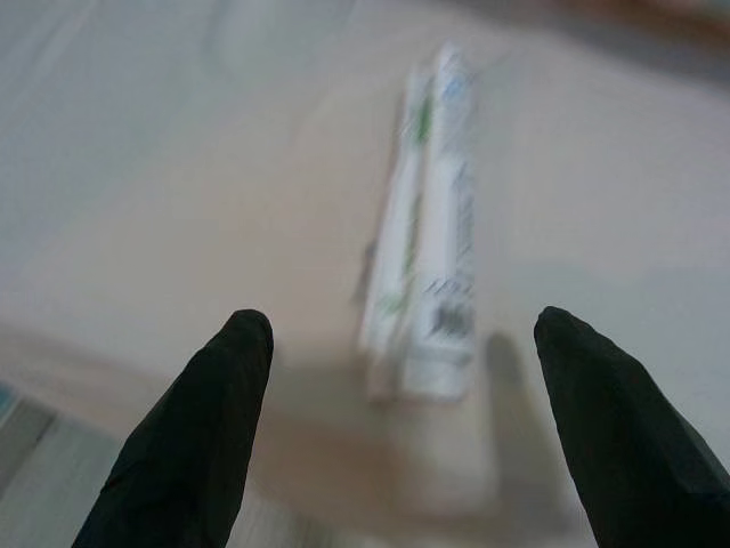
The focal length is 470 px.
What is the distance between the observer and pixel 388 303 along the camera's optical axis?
151 mm

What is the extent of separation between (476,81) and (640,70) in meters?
0.06

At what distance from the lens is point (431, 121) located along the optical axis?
0.19m

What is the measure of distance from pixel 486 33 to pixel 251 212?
13.3 centimetres

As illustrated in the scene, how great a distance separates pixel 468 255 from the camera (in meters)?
0.15

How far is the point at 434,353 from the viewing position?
0.14 metres

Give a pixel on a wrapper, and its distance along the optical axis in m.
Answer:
(427, 275), 0.153 m

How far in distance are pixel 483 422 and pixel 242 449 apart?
73 mm

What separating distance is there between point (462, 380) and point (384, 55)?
6.44 inches

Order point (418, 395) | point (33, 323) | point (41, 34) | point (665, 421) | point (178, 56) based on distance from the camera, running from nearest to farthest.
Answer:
point (665, 421)
point (418, 395)
point (33, 323)
point (178, 56)
point (41, 34)

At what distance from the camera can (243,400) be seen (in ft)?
0.27

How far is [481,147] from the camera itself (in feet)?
0.58

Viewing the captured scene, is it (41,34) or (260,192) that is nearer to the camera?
(260,192)

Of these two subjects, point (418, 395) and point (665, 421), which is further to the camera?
point (418, 395)

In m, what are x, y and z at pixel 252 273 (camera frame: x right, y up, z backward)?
(-0.045, 0.000, -0.179)

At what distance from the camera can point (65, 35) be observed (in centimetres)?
35.4

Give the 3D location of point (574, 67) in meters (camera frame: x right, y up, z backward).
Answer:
(0.082, 0.082, -0.186)

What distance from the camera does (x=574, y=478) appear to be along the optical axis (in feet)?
0.26
